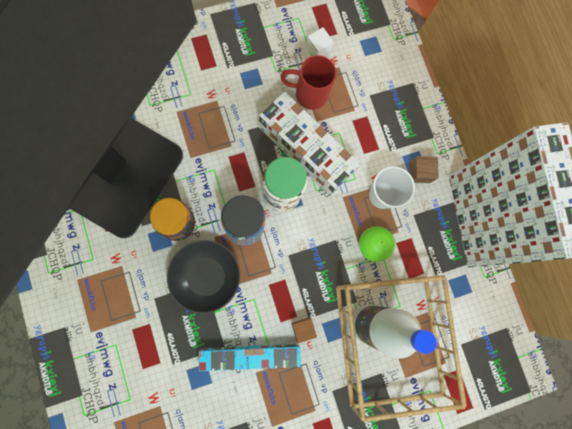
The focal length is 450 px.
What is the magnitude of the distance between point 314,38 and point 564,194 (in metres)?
0.57

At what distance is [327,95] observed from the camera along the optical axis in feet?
3.02

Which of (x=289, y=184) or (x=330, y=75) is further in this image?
(x=330, y=75)

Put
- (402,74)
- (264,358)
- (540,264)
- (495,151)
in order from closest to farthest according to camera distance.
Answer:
(495,151), (264,358), (402,74), (540,264)

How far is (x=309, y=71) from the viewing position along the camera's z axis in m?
0.93

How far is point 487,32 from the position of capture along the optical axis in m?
1.15

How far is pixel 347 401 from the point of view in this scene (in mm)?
872

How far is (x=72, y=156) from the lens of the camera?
685 millimetres

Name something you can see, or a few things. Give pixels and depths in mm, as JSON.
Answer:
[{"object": "bowl", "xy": [203, 277], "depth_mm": 887}, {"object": "block", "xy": [304, 329], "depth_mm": 844}, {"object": "cube", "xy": [319, 43], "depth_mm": 946}, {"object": "jar", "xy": [283, 184], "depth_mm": 792}]

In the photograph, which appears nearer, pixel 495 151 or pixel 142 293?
pixel 495 151

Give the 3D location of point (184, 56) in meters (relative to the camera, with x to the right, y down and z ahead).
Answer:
(-0.216, -0.338, 0.963)

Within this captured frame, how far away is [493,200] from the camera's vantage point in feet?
2.62

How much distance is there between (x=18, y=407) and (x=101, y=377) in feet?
3.13

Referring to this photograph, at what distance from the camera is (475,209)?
2.840 feet

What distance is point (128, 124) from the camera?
920mm

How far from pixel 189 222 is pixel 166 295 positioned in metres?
0.16

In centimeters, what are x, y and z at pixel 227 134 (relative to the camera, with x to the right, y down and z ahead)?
(-12.2, -16.7, 94.1)

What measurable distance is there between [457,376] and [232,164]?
586 mm
